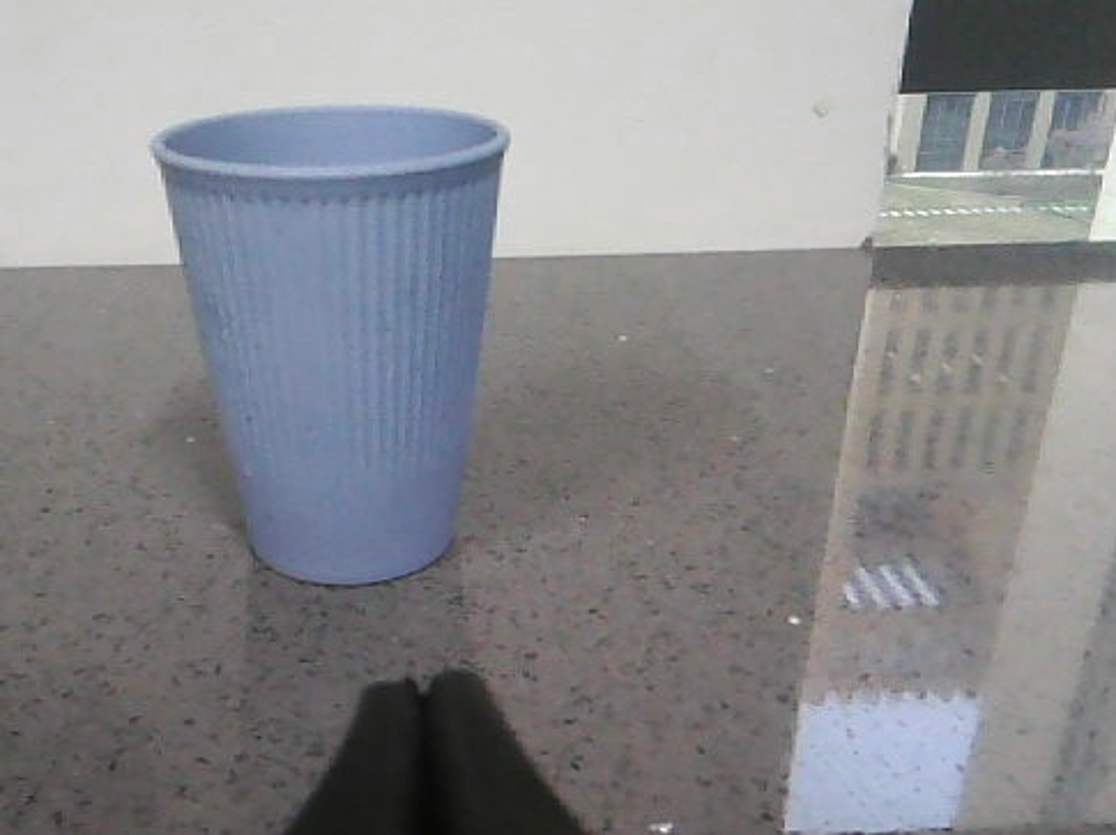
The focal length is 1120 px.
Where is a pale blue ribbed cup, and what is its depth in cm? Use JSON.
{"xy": [334, 226], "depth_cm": 23.4}
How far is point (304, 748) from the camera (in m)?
0.232
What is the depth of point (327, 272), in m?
0.240
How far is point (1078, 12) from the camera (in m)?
0.612
